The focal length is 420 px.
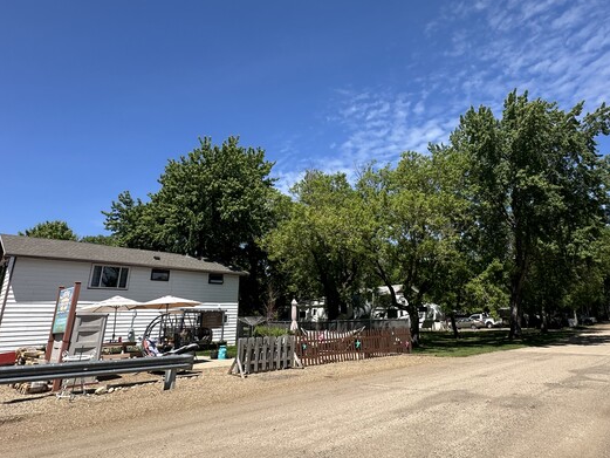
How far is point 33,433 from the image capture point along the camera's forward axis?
26.2 ft

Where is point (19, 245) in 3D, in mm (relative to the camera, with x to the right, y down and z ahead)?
(-13656, 675, 21954)

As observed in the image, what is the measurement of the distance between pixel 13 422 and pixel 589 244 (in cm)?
3203

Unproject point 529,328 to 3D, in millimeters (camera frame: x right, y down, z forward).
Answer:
(28688, 12533, 52367)

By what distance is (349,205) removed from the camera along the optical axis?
83.8ft

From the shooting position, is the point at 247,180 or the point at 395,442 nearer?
the point at 395,442

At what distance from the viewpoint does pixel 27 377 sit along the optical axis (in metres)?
9.74

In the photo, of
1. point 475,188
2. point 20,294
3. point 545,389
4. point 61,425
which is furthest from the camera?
point 475,188

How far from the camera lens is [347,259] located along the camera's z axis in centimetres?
2775

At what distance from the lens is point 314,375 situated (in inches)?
550

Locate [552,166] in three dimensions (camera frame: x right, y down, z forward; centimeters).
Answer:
(1770, -444, 2839)

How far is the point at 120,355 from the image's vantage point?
18.2m

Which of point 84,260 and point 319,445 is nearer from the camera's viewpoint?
point 319,445

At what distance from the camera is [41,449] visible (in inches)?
276

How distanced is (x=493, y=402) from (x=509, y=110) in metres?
25.6

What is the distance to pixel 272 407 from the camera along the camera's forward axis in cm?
947

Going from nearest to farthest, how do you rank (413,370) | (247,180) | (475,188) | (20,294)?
(413,370), (20,294), (475,188), (247,180)

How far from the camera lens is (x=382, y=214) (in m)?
24.1

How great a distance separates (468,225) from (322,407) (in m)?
22.5

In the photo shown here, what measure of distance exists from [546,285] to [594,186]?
43.8 feet

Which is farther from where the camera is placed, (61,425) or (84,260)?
(84,260)

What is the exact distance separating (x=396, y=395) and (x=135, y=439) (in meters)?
5.72

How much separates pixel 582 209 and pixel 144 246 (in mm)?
37526
